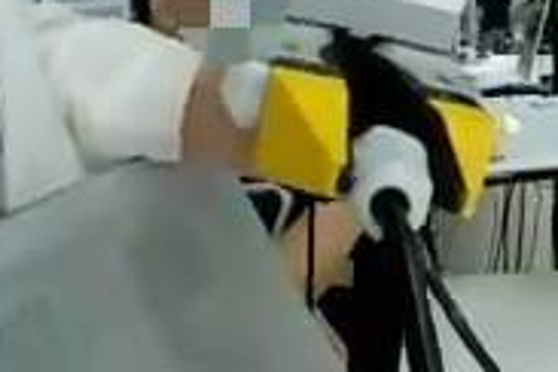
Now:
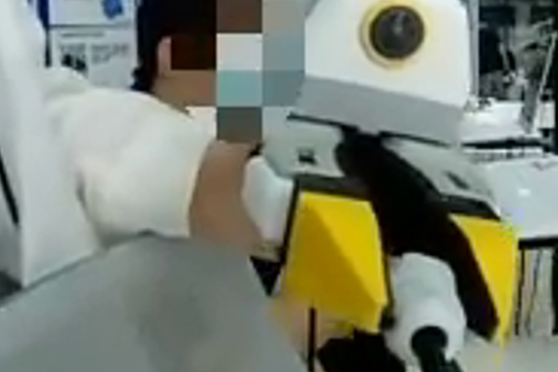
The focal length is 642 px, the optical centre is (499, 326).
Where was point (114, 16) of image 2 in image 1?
out of view
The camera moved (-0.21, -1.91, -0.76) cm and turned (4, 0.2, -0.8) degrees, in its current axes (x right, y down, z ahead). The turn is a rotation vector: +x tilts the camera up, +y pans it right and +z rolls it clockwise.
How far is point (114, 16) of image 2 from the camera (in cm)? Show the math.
Same point in image 1: out of view, so can't triangulate
Estimated depth ≈ 185.8 cm
